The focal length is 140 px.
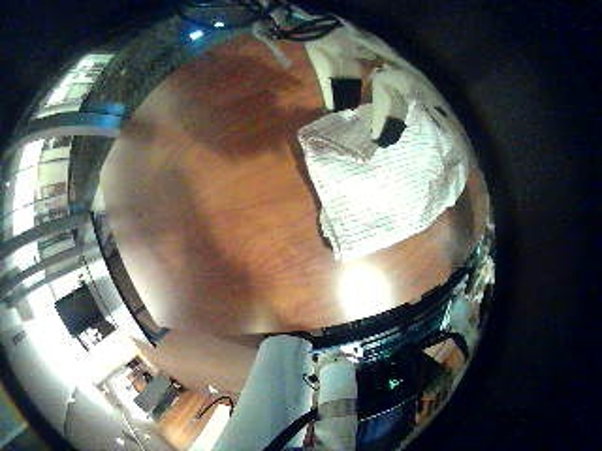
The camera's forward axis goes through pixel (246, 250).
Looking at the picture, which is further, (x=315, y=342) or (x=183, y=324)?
(x=183, y=324)

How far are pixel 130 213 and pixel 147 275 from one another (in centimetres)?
17.0

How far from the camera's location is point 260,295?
22.3 centimetres

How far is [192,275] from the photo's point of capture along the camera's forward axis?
26.4cm

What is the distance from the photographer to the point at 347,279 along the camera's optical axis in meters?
0.17

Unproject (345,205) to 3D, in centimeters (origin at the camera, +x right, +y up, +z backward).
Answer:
(11.3, 5.0, -13.4)

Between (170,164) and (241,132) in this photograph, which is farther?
(170,164)

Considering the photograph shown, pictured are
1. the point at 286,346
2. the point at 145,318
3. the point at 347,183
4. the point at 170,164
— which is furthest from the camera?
the point at 145,318

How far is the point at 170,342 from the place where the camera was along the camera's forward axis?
2.11 m

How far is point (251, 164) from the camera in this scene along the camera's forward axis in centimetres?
16.9

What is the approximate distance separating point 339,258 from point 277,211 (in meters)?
0.10

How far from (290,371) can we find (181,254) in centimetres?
101.9

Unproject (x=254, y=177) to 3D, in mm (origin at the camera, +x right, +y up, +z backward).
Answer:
(13, 96, -172)

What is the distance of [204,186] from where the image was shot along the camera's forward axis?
0.660 ft

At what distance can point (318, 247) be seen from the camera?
17.0 cm

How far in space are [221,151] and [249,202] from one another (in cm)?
8.8

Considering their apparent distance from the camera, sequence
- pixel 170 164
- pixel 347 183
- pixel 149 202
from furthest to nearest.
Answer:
pixel 149 202
pixel 170 164
pixel 347 183

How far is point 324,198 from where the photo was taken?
5.43 inches

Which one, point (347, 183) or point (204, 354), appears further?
point (204, 354)

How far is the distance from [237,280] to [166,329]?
2.557 feet

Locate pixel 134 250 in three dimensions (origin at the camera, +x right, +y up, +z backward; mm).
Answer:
(-304, -2, -327)

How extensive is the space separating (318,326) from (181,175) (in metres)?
0.34

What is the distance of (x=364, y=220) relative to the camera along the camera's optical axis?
13.1 centimetres
